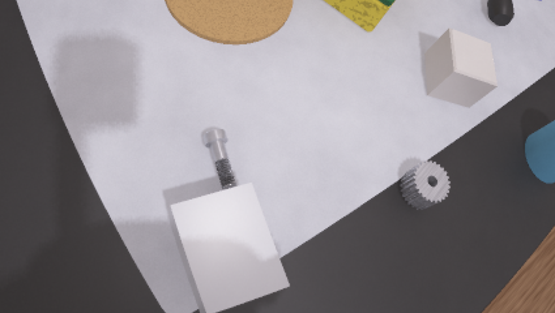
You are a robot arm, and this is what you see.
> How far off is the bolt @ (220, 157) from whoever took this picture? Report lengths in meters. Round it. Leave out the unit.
0.23
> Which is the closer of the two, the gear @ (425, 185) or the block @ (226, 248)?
block
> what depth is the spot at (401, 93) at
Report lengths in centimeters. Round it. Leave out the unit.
29
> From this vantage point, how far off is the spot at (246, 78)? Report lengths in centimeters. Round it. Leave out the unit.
26
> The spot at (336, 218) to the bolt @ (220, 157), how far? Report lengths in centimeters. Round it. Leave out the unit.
7
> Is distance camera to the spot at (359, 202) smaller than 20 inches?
yep
